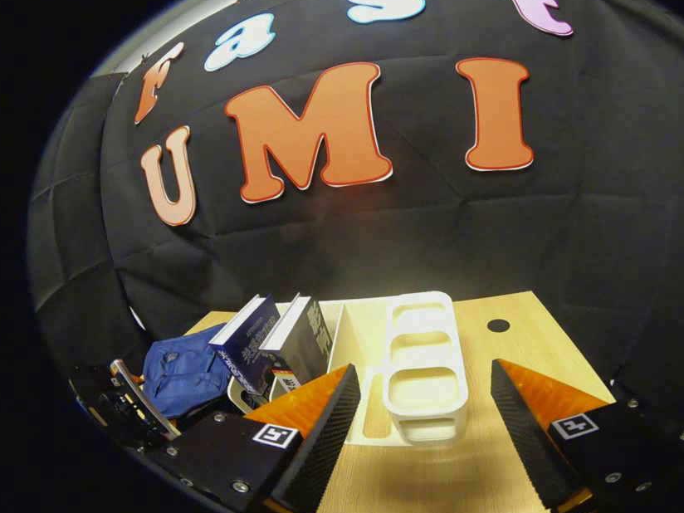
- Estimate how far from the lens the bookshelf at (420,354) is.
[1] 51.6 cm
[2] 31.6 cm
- [2] 31.6 cm
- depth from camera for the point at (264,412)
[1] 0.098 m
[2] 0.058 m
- [1] 0.098 m
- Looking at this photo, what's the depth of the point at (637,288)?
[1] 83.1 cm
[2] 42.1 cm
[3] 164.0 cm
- [2] 42.1 cm
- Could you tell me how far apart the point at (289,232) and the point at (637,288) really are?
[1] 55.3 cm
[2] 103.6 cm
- [2] 103.6 cm
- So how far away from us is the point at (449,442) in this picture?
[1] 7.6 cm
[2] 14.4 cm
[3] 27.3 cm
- [3] 27.3 cm
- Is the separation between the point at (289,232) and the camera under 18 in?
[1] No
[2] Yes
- [1] No
